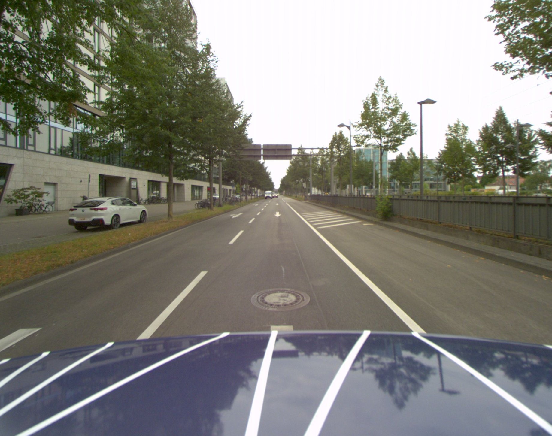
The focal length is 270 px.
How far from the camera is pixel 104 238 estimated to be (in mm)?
10275

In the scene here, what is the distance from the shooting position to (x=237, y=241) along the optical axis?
9.69 m

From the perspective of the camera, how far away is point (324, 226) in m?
12.9

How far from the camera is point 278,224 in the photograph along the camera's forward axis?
13.9 metres

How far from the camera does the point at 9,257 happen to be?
7525 mm

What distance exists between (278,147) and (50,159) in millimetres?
20782

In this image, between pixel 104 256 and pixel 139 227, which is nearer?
pixel 104 256

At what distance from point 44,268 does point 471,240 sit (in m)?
10.3

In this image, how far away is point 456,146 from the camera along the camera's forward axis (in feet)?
78.6

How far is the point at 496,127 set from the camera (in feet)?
108

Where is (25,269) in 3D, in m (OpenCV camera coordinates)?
(-5.57, 1.12, 6.17)

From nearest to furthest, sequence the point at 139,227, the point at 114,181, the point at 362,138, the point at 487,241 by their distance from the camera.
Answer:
the point at 487,241, the point at 139,227, the point at 362,138, the point at 114,181

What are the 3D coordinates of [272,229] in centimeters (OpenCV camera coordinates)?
(-15, 49, 1211)

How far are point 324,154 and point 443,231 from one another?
886 inches

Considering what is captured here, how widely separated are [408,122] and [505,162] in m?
30.4

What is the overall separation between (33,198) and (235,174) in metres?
25.8

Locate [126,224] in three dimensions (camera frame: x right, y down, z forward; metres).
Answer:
(-7.69, 0.30, 14.09)

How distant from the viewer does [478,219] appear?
7175mm

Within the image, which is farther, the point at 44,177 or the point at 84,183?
the point at 84,183

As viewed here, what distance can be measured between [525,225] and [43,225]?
2096 cm

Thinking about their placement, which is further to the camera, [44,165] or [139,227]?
[44,165]

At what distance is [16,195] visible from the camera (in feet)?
60.7

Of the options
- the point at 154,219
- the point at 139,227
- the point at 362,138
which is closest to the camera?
the point at 139,227
